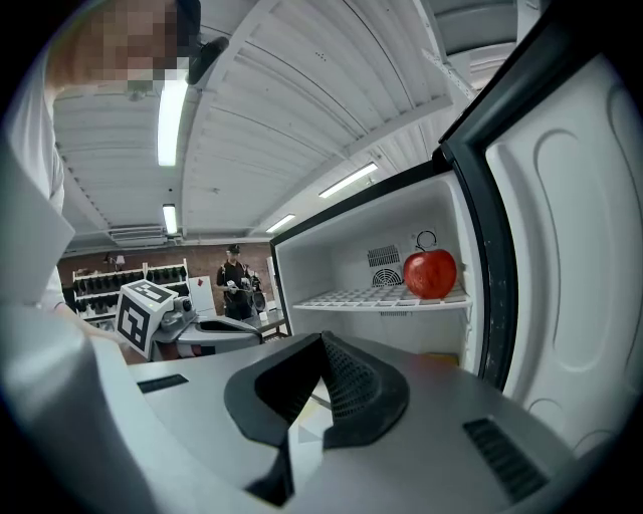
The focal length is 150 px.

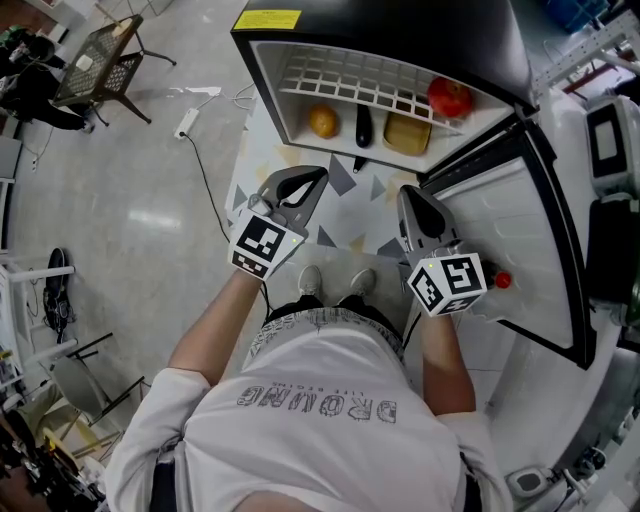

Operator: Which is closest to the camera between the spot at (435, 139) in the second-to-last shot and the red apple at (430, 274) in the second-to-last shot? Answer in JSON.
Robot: {"result": "red apple at (430, 274) in the second-to-last shot"}
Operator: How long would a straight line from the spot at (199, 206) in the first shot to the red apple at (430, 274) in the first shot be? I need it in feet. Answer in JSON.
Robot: {"result_ft": 12.1}
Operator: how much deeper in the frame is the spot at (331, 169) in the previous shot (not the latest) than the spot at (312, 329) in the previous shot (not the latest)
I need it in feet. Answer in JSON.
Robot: {"result_ft": 6.2}
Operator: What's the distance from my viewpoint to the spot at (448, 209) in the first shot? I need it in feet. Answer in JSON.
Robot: {"result_ft": 0.6}
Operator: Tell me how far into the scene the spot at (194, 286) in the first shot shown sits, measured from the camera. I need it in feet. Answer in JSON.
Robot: {"result_ft": 9.8}
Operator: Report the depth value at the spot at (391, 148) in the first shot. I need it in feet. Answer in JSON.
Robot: {"result_ft": 6.9}
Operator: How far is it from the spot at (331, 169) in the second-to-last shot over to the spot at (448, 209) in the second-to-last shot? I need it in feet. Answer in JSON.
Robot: {"result_ft": 8.2}
